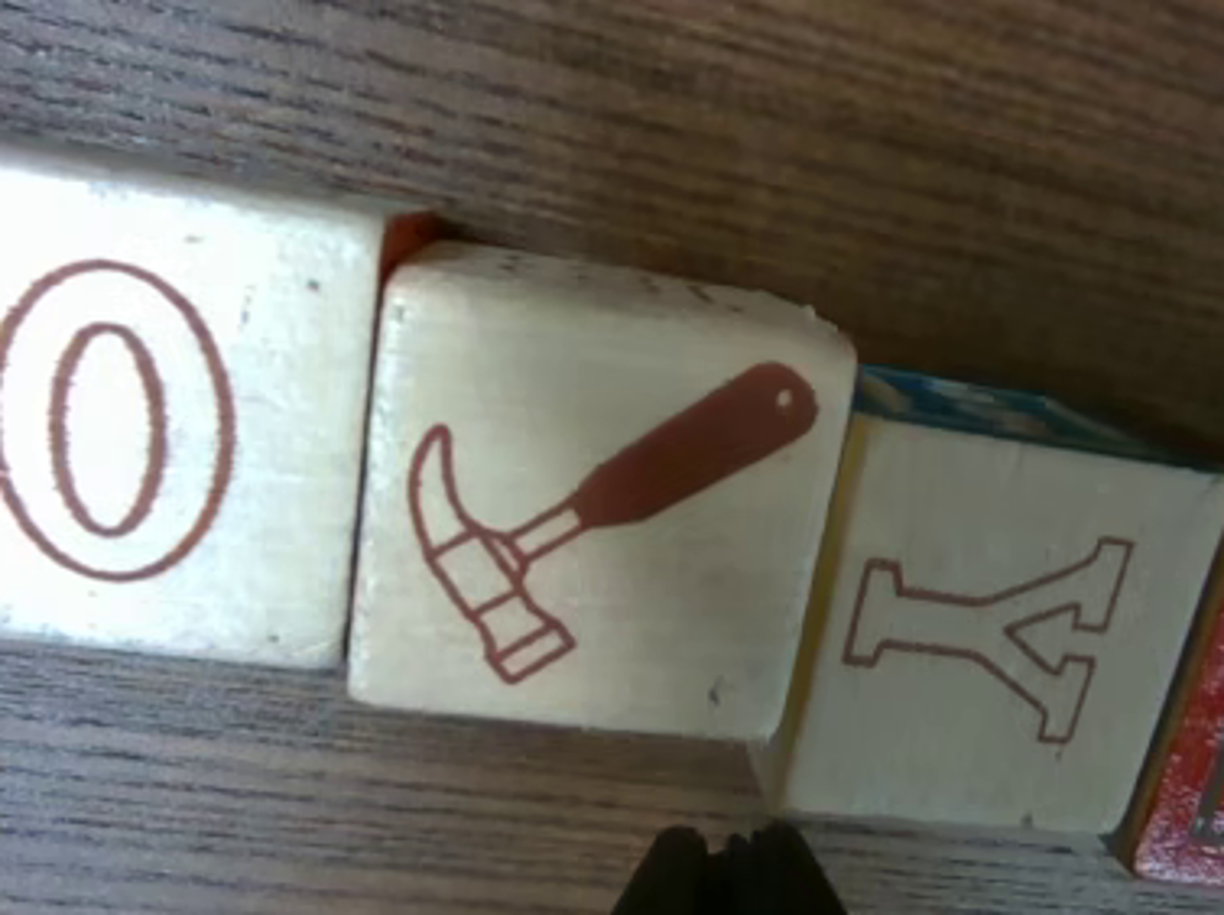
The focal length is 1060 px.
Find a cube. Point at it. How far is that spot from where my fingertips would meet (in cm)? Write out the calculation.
Where the fingertips would meet: at (724, 881), depth ≈ 9.5 cm
Cube: at (608, 403), depth ≈ 6.9 cm
Ahead = object depth - fingertip depth = 6.9 - 9.5 = -2.6 cm
Right of the fingertips ≈ -0.7 cm
Down from the fingertips ≈ -4.0 cm
Distance = sqrt(ahead^2 + right^2 + down^2) = sqrt((-2.6)^2 + (-0.7)^2 + (-4.0)^2) = 4.8 cm
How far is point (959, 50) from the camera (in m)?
0.09
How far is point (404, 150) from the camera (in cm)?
8.9
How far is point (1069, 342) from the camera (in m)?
0.10
